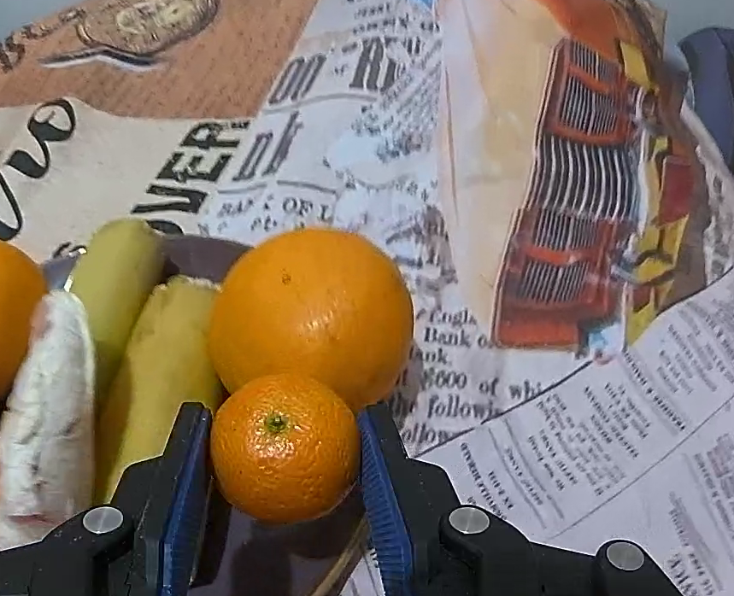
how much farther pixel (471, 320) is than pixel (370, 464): 3.9 inches
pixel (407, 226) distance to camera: 9.2 inches
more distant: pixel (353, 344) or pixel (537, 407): Pixel (537, 407)
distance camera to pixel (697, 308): 7.7 inches
